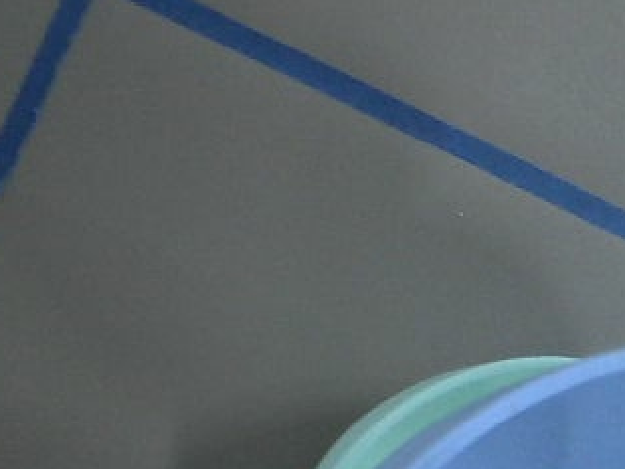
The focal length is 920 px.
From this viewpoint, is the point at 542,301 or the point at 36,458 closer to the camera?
the point at 36,458

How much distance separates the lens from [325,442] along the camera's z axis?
328 mm

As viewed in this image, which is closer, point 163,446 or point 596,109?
point 163,446

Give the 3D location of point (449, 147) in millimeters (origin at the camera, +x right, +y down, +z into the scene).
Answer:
(48, -31, 339)

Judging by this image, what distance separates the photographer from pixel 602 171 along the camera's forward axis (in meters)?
0.353

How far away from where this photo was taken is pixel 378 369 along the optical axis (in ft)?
1.090

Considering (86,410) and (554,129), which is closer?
(86,410)

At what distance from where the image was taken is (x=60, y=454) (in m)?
0.306

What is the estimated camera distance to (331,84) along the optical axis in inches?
12.98

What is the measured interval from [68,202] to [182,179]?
0.040 meters

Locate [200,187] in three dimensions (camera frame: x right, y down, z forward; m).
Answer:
(-0.039, -0.017, 0.319)

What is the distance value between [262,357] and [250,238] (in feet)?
0.138

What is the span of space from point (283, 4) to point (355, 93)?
39 millimetres

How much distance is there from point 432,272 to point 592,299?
6.2cm

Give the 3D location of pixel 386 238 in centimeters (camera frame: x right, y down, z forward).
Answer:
(2.6, 0.2, 33.4)

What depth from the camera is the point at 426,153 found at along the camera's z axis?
337mm

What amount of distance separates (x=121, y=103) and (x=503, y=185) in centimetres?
13.9

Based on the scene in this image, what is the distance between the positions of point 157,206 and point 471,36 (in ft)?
0.418

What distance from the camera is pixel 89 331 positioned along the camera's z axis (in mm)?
309

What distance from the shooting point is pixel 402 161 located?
33.5 centimetres

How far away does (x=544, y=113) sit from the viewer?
1.141 ft
